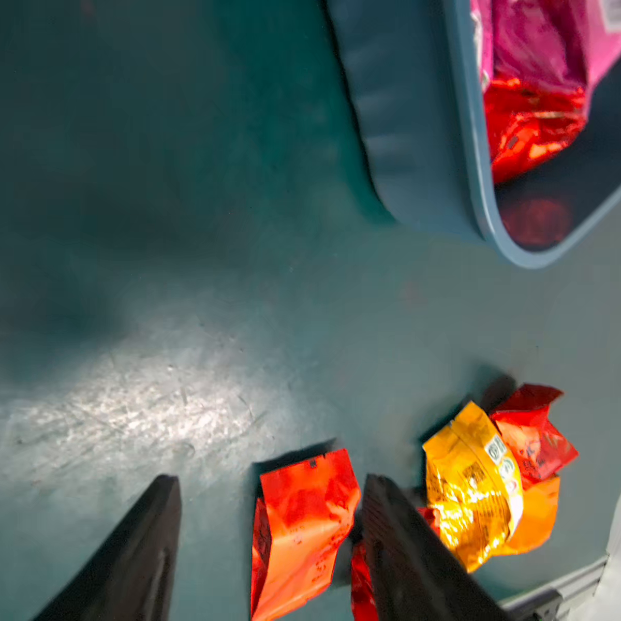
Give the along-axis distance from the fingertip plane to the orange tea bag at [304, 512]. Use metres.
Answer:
Approx. 0.048 metres.
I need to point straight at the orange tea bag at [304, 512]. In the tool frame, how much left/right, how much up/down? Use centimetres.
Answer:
Shift 1.4 centimetres to the right and 7.6 centimetres down.
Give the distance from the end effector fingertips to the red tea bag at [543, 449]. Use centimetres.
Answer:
I estimate 26.6 centimetres.
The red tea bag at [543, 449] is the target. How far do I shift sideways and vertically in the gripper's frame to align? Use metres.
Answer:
To line the gripper up with the red tea bag at [543, 449] in its own frame, it should move 0.201 metres to the right and 0.121 metres down.
